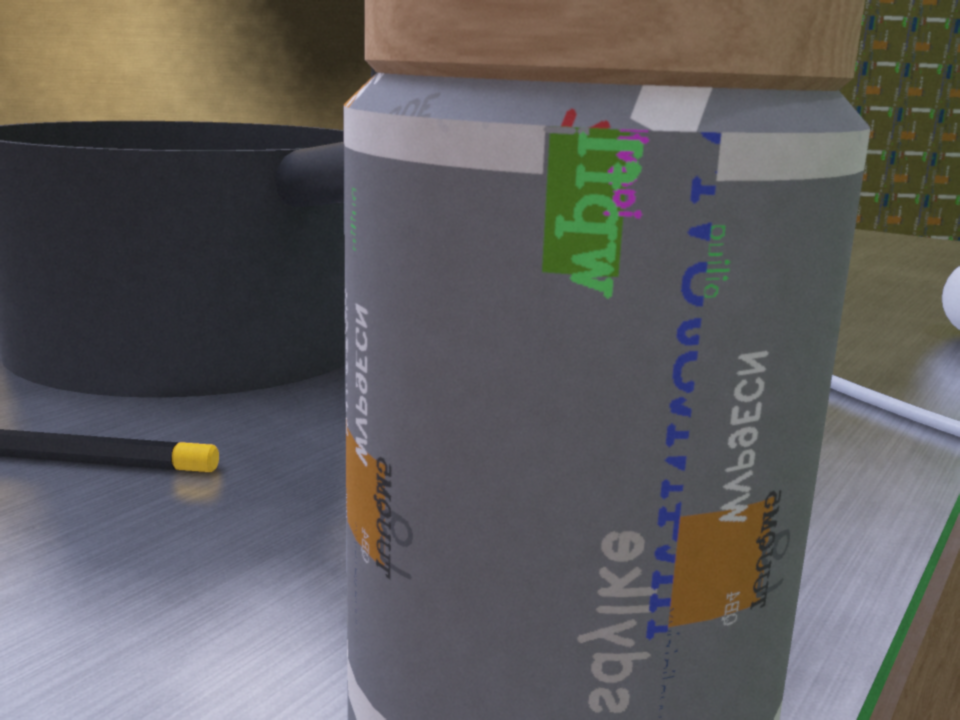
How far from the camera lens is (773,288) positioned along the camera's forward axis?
127 millimetres

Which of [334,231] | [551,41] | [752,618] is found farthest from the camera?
[334,231]

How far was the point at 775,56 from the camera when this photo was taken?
0.395 ft

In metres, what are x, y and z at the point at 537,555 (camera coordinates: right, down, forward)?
(0.008, 0.028, 0.134)

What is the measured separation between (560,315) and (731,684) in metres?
0.067

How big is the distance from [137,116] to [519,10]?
51.1cm

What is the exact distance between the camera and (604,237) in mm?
120

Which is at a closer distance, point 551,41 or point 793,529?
point 551,41

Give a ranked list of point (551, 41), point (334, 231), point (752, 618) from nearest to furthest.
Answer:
point (551, 41)
point (752, 618)
point (334, 231)

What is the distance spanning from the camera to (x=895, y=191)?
4.003 meters

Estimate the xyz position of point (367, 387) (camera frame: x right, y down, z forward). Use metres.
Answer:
(-0.017, 0.004, 0.147)

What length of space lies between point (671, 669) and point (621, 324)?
0.054 meters

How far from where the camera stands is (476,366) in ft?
0.424

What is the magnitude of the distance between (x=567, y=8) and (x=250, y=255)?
270mm

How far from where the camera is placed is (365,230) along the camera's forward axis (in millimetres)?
140

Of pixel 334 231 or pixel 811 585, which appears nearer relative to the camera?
pixel 811 585

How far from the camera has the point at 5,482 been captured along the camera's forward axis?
29.4 centimetres

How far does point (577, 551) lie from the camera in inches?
5.22

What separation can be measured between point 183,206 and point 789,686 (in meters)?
0.260

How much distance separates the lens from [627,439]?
0.128 metres

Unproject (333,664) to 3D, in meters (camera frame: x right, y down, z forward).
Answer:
(-0.033, 0.068, 0.212)

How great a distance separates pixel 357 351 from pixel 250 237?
0.231 metres
